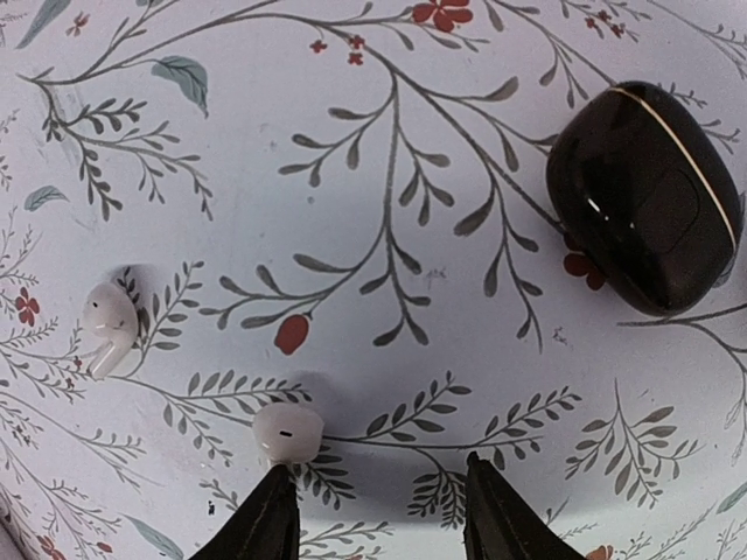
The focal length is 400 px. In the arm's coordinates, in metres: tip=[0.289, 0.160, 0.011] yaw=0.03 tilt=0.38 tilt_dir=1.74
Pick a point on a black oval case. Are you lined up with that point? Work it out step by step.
Black oval case: pixel (644, 195)
Spot straight below the gripper: (381, 470)
Offset right in the picture ≈ 0.059 m
Offset up in the picture ≈ 0.070 m
Picture right, in the arm's axes = (cos(yaw), sin(yaw)) = (cos(0.03), sin(0.03)) = (1.000, 0.030)
Picture up, in the arm's axes = (-sin(yaw), cos(yaw)) = (-0.030, 1.000)
Move = offset right × picture right + offset up × picture up = 0.059 × (1.000, 0.030) + 0.070 × (-0.030, 1.000) = (0.057, 0.072) m
Goal = tip + move = (0.289, 0.160) + (0.057, 0.072) = (0.346, 0.232) m
Length of the move = √(0.057² + 0.072²) = 0.092 m
Lined up (within 0.02 m)? 0.092 ≥ 0.02, so no
